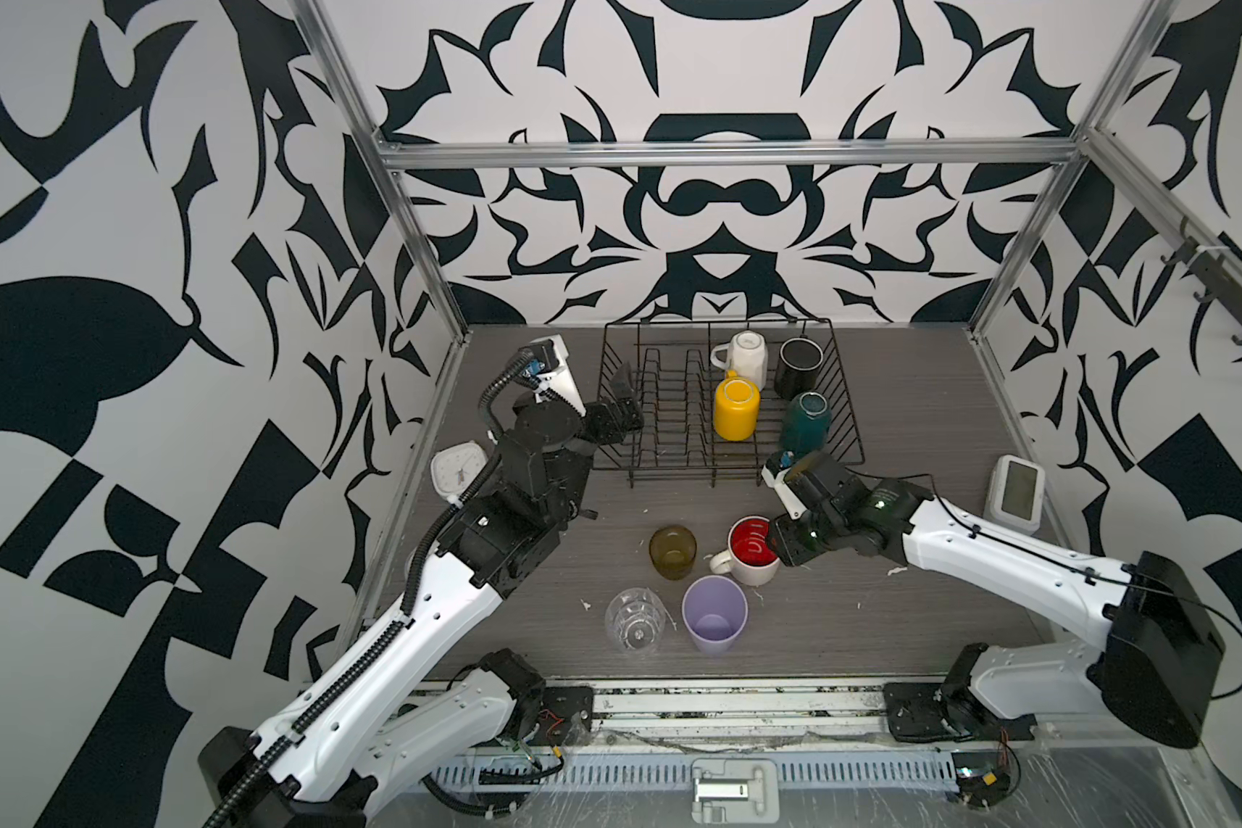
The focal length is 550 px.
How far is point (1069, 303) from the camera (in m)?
0.99
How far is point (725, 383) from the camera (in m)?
0.98
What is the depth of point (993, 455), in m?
0.98
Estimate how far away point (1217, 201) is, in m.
0.71
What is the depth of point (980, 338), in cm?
128.5
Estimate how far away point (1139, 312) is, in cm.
83.5
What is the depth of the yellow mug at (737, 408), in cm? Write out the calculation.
Edges: (737, 374), (737, 441)
Physical size: about 12.9 cm
Size in pixels = 441 - 374 = 67 px
Depth = focal length * physical size / size in pixels = 550 * 12.9 / 67 = 105.9 cm
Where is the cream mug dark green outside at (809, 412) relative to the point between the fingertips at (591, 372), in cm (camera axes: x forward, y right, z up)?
22.7, 32.1, -6.4
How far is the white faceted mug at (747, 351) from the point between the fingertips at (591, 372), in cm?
39.3
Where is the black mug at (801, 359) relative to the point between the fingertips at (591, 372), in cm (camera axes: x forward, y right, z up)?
32.4, 32.6, 2.9
